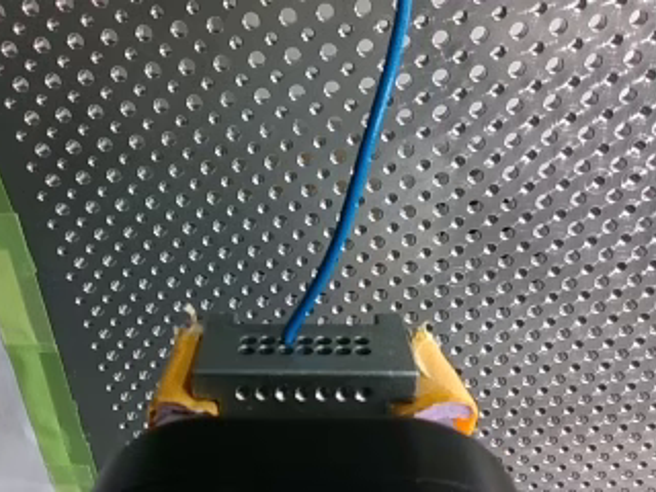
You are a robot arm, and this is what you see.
What's the camera's distance to pixel x=638, y=193 (mm)? Number only.
378
What's the camera's distance to pixel x=140, y=388 (mm)? Number only.
464
What's the camera's distance to pixel x=652, y=222 (mm)? Number only.
387
What's the camera's distance to pixel x=650, y=423 (mm)? Number only.
465
